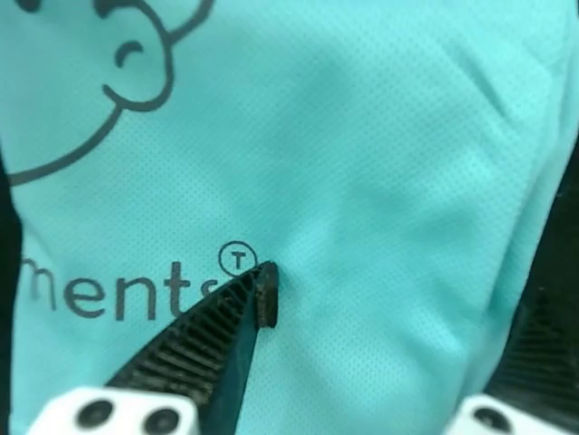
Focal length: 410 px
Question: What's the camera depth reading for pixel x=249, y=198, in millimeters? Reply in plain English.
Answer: It's roughly 132 millimeters from the lens.

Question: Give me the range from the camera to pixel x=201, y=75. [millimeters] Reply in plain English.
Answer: 124 millimeters from the camera.

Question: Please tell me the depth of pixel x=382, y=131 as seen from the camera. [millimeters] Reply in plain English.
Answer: Looks like 117 millimeters.

